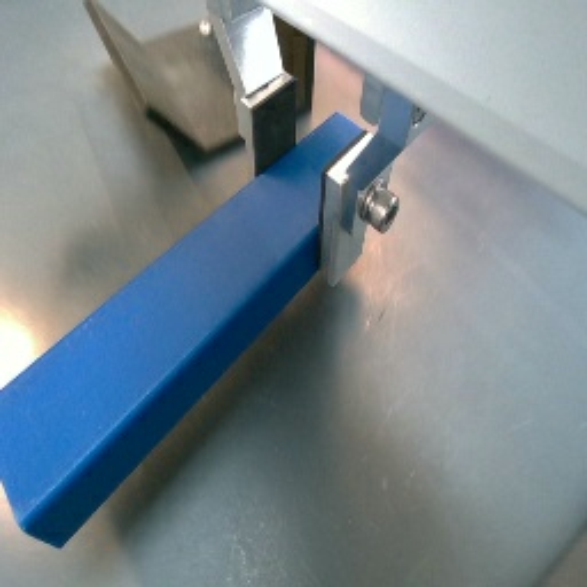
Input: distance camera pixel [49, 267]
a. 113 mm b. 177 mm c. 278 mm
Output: b
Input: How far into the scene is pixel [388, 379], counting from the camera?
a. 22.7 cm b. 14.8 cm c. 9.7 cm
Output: b
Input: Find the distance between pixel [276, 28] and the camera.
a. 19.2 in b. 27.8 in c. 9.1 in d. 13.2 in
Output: c
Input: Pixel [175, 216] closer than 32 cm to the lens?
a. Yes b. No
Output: a
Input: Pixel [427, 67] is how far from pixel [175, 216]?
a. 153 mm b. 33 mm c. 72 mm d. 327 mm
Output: a
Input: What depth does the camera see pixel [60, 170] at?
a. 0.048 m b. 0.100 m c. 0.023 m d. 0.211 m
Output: d
